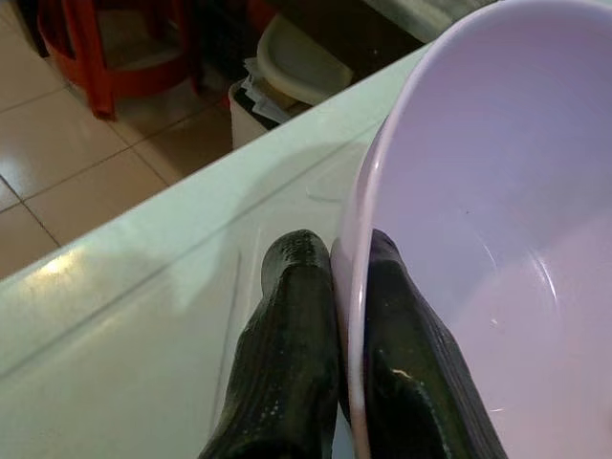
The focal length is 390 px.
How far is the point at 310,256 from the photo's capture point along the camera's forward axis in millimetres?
77

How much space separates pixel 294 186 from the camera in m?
0.16

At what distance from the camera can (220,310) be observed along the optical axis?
12.4cm

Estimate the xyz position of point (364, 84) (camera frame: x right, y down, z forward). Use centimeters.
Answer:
(3.2, -7.5, 20.8)

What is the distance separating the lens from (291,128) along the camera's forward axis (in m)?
0.17

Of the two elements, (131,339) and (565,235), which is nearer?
(131,339)

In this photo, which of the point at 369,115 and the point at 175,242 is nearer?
the point at 175,242

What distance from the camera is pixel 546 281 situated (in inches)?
5.81

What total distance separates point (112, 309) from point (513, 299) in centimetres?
13.8

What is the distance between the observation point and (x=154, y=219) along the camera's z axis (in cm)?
13.5

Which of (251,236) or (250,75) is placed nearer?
(251,236)

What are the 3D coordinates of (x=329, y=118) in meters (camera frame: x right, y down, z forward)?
(0.012, -0.051, 0.186)

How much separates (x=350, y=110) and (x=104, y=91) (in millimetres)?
964

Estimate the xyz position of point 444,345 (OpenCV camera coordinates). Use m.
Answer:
(0.022, 0.019, 0.061)

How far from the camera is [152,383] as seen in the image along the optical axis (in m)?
0.11

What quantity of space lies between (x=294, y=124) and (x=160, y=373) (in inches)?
4.58

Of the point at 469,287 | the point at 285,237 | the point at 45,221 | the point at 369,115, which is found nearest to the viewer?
the point at 285,237

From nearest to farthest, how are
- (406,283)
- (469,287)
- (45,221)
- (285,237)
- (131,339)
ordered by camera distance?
(406,283) < (285,237) < (131,339) < (469,287) < (45,221)

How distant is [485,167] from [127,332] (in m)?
0.13

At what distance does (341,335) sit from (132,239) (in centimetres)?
9.1

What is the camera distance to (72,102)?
3.419ft

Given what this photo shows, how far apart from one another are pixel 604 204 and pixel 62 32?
1.22 m

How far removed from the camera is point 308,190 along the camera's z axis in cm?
15.9
